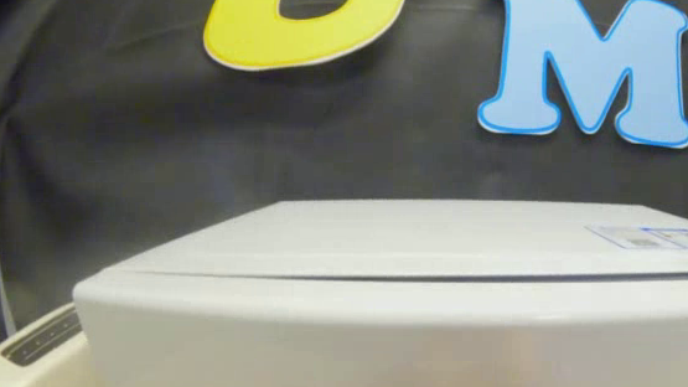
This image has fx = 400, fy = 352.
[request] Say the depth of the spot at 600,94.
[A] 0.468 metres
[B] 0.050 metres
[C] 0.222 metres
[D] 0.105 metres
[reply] A
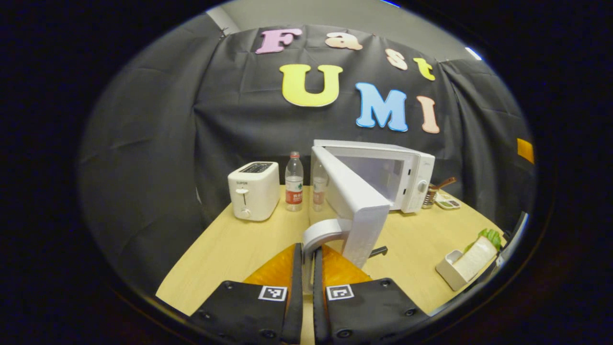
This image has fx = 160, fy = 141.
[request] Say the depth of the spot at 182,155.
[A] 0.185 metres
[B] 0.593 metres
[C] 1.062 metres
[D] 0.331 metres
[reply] B
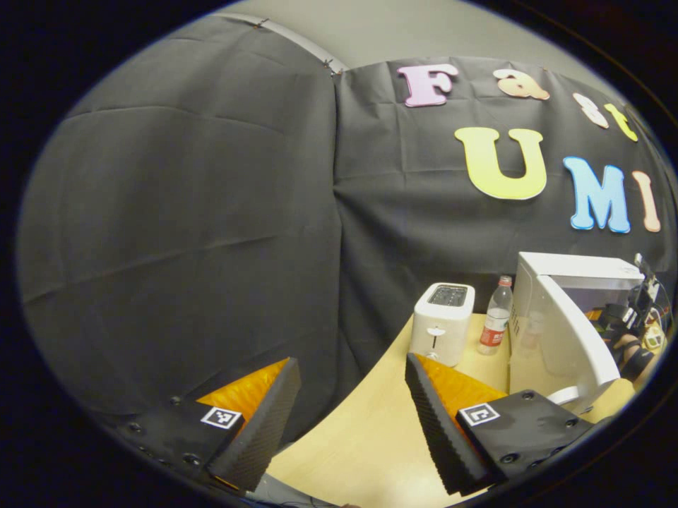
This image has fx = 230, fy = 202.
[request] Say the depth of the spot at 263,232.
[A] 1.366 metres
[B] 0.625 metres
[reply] B
